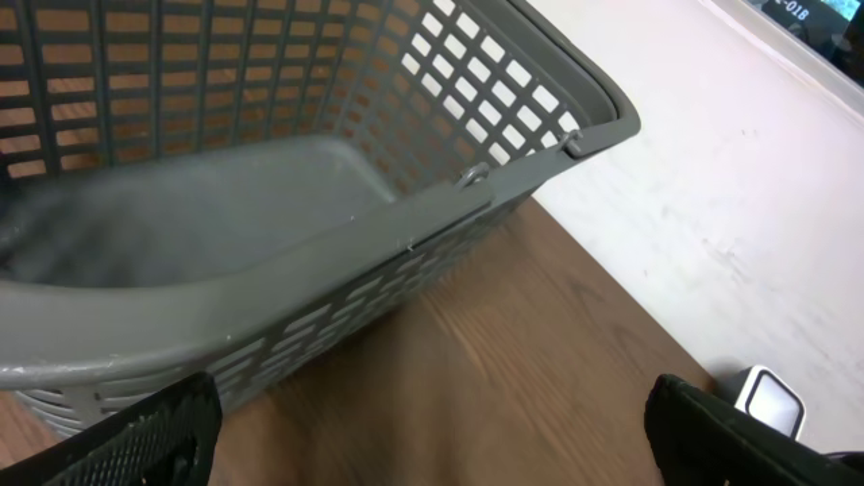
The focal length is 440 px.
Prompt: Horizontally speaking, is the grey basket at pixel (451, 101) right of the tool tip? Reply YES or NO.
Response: YES

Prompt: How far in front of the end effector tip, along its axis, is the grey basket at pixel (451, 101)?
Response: approximately 39.1 cm

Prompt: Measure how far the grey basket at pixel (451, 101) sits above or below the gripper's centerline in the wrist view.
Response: up by 0.6 cm

